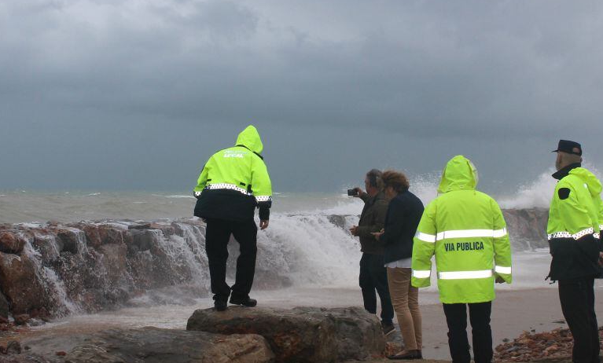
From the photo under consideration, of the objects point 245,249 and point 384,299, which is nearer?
point 245,249

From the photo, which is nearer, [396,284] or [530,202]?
[396,284]

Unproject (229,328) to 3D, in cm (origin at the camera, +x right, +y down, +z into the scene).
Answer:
(-63, 128, 640)

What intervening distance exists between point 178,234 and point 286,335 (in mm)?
9188

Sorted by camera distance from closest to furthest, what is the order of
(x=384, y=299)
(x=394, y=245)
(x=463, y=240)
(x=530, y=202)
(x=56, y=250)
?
(x=463, y=240), (x=394, y=245), (x=384, y=299), (x=56, y=250), (x=530, y=202)

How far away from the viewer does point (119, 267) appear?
12914 mm

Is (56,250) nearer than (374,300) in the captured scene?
No

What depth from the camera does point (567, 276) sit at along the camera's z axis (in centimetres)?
557

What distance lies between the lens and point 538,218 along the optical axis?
106ft

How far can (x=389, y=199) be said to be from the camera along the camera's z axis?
7.58m

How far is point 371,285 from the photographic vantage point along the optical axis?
29.0 feet

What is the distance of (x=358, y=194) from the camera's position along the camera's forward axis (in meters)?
9.12

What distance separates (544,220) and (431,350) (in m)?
26.3

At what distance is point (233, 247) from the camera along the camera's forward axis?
16592mm

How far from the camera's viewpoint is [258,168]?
6.48m

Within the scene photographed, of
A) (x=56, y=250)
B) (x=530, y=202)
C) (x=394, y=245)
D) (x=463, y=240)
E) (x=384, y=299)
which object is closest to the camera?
(x=463, y=240)

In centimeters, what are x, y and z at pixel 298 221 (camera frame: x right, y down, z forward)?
(-8, 104, 1912)

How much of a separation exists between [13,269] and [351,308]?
17.1 ft

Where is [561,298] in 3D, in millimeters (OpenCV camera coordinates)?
(2038, 921, 5717)

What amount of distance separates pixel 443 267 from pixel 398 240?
143 cm

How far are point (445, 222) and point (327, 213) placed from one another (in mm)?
23006

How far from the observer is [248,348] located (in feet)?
19.6

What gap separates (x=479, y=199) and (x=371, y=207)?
2515 millimetres
